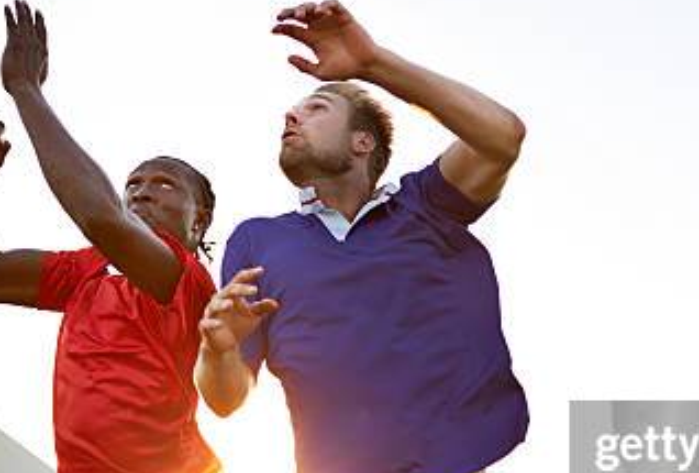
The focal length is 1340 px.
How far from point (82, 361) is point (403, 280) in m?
1.16

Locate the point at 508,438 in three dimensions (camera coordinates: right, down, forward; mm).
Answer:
(427, 543, 3548)

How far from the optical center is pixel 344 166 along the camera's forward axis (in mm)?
3862

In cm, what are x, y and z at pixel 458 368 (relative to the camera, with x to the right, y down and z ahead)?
(29, 35, 351)

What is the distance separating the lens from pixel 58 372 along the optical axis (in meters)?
4.23

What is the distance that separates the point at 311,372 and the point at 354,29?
0.90 metres

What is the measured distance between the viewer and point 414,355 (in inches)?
138

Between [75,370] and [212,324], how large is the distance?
0.89 m

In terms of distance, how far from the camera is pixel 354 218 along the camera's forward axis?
149 inches

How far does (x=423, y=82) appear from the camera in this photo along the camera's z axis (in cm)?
339

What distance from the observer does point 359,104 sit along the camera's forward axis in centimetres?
395

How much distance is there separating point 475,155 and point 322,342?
642 mm

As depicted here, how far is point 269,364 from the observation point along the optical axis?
3.71 m

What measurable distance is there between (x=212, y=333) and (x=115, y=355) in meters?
0.77

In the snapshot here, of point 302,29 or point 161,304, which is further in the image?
point 161,304

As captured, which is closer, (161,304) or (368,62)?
(368,62)

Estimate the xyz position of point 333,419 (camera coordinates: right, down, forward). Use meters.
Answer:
(-0.04, 0.48, 3.52)

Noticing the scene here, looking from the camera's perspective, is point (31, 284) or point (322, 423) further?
point (31, 284)

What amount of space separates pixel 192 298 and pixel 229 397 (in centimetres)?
65

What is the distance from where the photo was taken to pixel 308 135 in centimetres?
384

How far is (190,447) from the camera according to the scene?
4.13m
